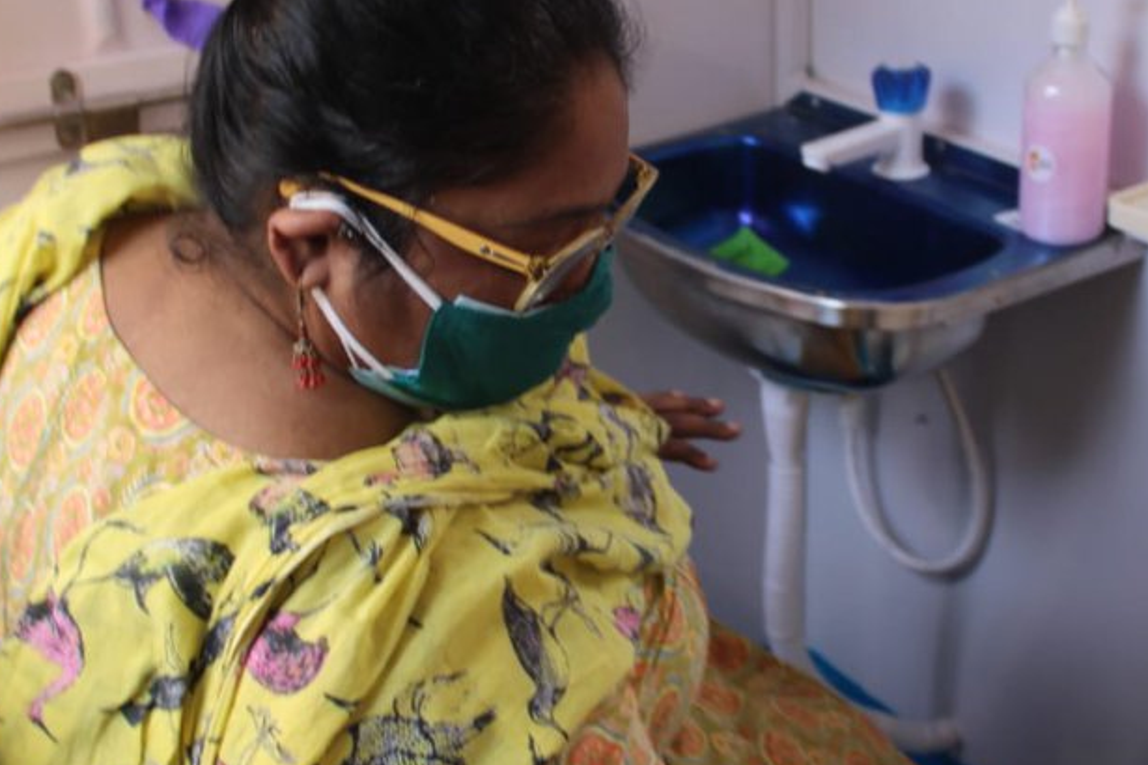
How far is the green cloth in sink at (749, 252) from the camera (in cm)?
177.9
